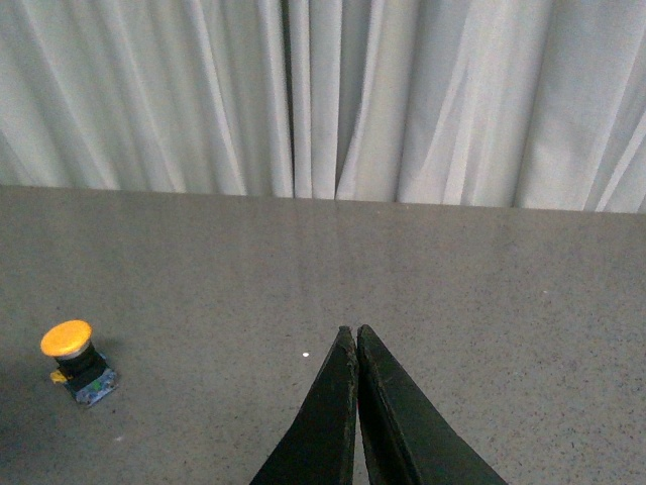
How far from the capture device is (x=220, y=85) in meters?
0.64

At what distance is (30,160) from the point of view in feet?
2.53

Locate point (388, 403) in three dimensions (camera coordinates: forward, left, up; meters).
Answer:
(0.071, -0.012, -0.028)

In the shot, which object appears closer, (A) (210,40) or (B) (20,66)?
(A) (210,40)

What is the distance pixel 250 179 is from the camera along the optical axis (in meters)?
0.75

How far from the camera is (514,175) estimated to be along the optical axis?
2.116 feet

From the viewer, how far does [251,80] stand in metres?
0.64

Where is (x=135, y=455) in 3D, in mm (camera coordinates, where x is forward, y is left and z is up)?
(318, 150, -166)

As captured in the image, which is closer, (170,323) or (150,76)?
(170,323)

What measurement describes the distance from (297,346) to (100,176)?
58.9 centimetres

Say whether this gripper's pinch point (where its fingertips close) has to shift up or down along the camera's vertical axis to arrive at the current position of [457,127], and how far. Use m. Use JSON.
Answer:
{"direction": "up", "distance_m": 0.195}

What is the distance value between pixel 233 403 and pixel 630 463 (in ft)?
1.05

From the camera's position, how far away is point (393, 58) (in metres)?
0.56

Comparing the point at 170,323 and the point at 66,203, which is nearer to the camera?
the point at 170,323

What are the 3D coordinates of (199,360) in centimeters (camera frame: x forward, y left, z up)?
(40.2, 12.4, -11.3)

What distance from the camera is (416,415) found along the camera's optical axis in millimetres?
68

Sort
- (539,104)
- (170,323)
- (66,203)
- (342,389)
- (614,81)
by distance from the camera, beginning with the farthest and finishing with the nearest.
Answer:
1. (66,203)
2. (539,104)
3. (614,81)
4. (170,323)
5. (342,389)

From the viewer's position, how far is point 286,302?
1.564 feet

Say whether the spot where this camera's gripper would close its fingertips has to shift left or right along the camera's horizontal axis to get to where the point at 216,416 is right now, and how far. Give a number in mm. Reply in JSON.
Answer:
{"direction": "left", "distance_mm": 100}

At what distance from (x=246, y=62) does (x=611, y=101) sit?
0.51 metres

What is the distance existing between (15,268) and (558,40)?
0.79 metres

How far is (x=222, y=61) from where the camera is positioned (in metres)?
0.63

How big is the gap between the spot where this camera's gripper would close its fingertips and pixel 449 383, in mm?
309

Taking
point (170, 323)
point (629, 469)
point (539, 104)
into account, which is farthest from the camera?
point (539, 104)

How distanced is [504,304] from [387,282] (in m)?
0.14

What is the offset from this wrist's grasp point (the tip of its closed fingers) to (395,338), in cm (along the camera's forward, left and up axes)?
(32.1, -6.8, -7.4)

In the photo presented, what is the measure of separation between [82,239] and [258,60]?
0.39 metres
